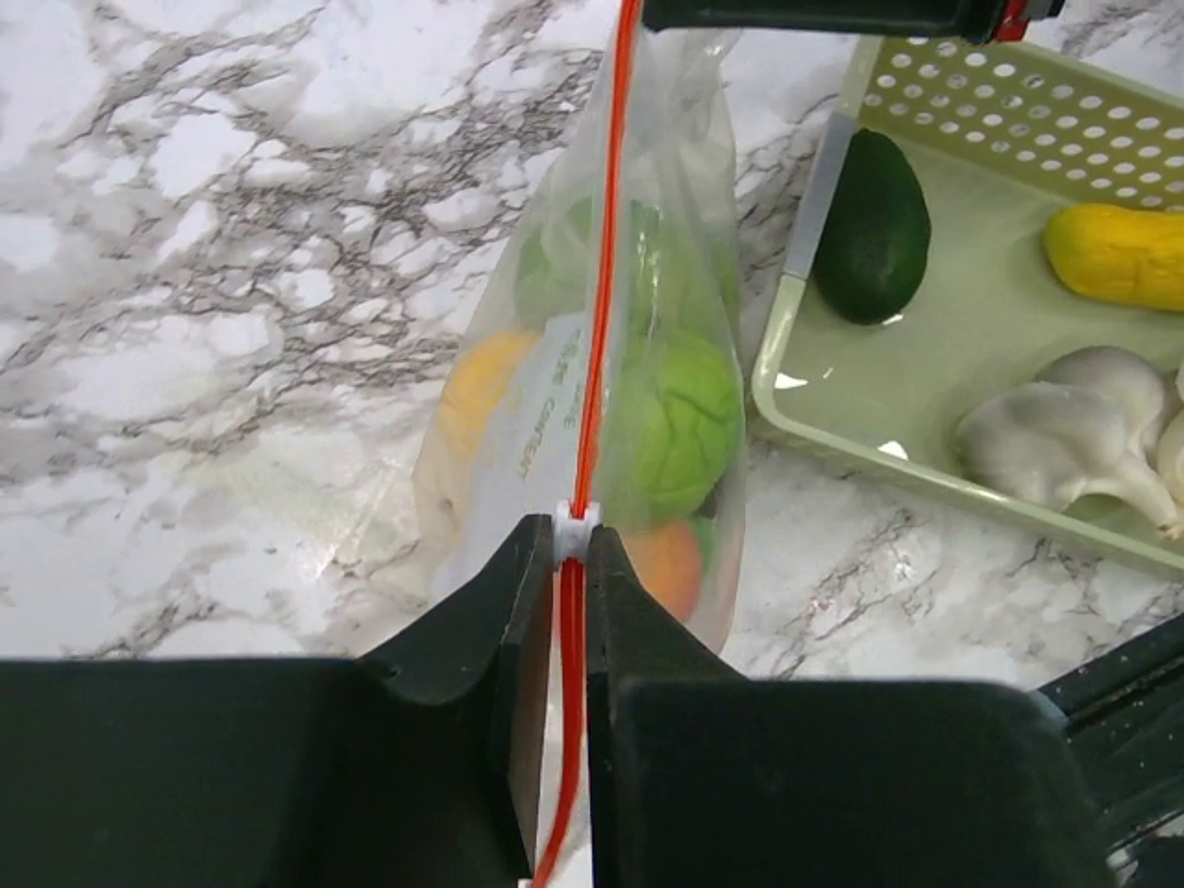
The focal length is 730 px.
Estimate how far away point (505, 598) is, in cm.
9.9
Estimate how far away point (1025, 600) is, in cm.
39.1
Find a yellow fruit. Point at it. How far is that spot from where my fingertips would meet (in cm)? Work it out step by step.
Where the fingertips would meet: at (565, 544), depth ~ 14.9 cm
Yellow fruit: at (1116, 254), depth ~ 36.6 cm
Ahead = object depth - fingertip depth = 36.6 - 14.9 = 21.7 cm
Right of the fingertips ~ 27.2 cm
Down from the fingertips ~ -12.0 cm
Total distance = sqrt(ahead**2 + right**2 + down**2) = sqrt(21.7**2 + 27.2**2 + (-12.0)**2) = 36.8 cm
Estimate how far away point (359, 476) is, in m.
0.378
